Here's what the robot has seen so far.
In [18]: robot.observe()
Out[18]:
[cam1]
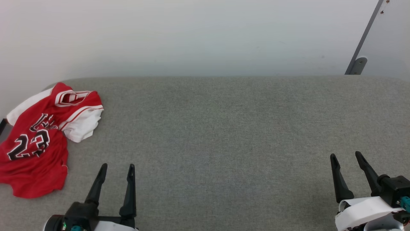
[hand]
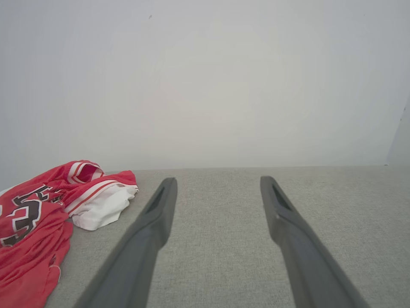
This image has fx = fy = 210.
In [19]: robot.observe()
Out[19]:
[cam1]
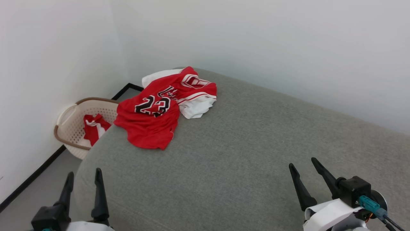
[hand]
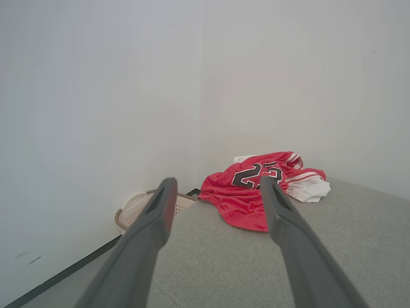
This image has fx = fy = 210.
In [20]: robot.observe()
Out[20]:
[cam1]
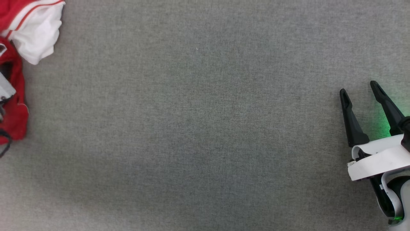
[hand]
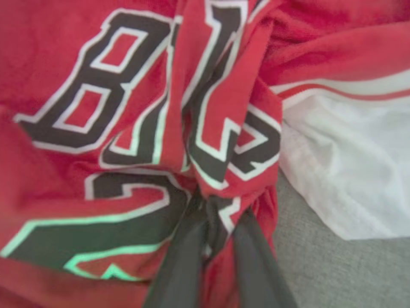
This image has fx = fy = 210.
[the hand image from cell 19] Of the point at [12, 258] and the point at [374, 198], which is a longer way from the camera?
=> point at [12, 258]
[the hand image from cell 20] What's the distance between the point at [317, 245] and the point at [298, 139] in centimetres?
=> 5.2
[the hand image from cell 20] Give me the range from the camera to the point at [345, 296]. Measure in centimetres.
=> 9.1
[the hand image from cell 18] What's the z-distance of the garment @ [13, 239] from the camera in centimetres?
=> 26.7
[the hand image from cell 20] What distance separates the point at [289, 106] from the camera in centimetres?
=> 10.1
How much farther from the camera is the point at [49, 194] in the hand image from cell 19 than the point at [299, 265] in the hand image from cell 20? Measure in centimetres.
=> 44.1
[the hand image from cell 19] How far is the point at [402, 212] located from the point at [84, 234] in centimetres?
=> 79.0
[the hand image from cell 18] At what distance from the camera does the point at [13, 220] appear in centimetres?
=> 26.4
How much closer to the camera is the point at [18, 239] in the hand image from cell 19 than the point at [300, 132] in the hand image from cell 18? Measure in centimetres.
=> 13.2
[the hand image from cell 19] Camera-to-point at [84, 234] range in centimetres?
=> 63.8
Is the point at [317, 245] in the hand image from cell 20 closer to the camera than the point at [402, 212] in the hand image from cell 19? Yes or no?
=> yes
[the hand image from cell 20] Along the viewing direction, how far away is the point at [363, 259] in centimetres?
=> 9.3
